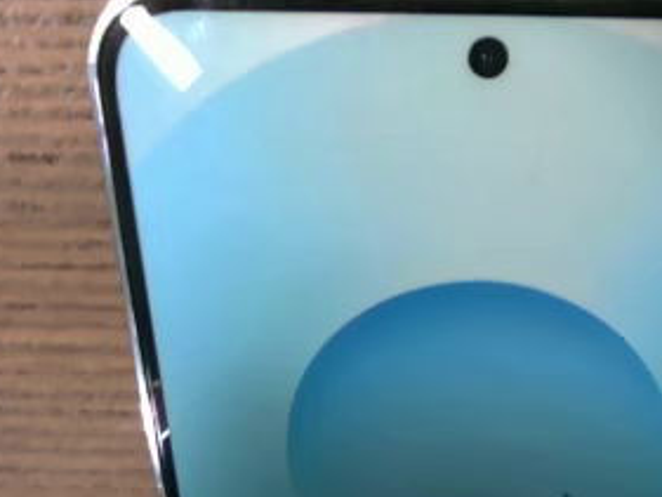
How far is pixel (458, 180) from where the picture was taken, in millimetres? ~71 millimetres
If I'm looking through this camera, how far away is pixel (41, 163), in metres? ~0.088 metres
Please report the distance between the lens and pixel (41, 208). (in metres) ~0.090 metres
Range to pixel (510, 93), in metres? ~0.068 metres
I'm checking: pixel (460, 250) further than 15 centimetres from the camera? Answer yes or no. No
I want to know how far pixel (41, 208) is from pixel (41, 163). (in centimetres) ~0.5 centimetres
